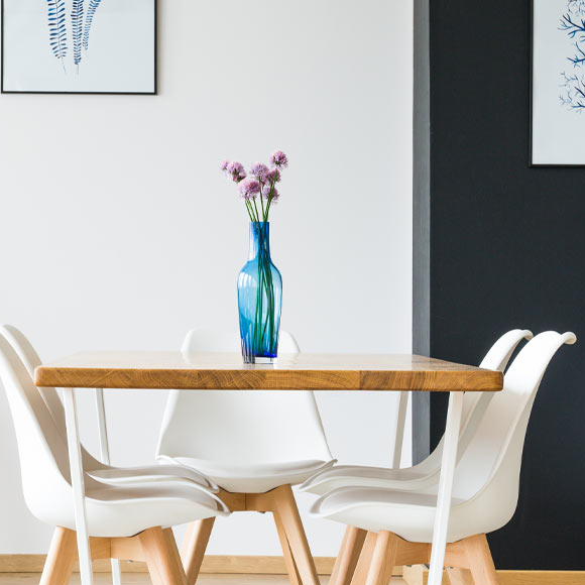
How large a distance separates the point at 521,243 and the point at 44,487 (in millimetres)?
1884

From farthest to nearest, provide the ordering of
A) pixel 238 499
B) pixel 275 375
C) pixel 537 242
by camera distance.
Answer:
pixel 537 242 → pixel 238 499 → pixel 275 375

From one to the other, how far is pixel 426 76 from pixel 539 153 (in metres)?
0.43

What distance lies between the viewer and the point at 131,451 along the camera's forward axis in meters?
4.02

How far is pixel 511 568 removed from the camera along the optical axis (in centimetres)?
358

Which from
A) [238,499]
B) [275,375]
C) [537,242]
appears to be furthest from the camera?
[537,242]

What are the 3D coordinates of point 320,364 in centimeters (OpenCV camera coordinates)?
(5, 14, 232)

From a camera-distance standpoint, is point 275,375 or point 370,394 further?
point 370,394

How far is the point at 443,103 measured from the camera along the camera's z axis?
3638 millimetres

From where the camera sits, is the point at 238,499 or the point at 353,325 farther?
the point at 353,325

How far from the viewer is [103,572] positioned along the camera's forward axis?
3816 millimetres

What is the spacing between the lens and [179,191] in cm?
406

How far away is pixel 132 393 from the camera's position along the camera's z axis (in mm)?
3996

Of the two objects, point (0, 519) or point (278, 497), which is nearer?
point (278, 497)

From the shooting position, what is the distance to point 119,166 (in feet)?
13.3

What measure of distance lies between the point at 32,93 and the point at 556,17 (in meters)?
1.74

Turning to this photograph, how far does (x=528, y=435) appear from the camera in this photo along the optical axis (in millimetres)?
3608

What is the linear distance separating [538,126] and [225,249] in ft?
3.72

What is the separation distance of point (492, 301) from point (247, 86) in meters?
1.16

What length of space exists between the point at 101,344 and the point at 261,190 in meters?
1.57

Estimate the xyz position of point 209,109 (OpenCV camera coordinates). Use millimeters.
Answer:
(-287, -630, 4064)

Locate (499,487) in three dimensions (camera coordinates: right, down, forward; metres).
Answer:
(0.40, 0.38, 2.28)

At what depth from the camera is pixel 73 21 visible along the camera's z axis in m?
4.02
